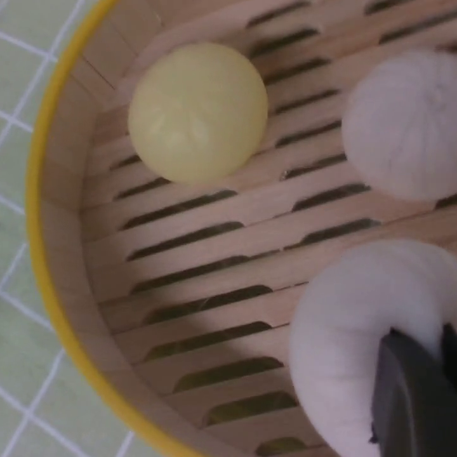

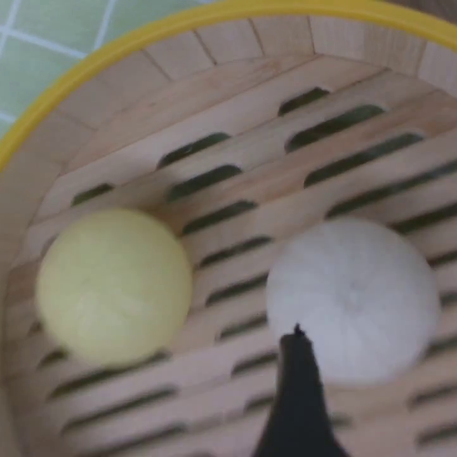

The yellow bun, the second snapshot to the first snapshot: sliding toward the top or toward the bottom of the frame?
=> toward the top
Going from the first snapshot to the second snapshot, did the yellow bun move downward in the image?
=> yes
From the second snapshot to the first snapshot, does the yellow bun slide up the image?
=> yes
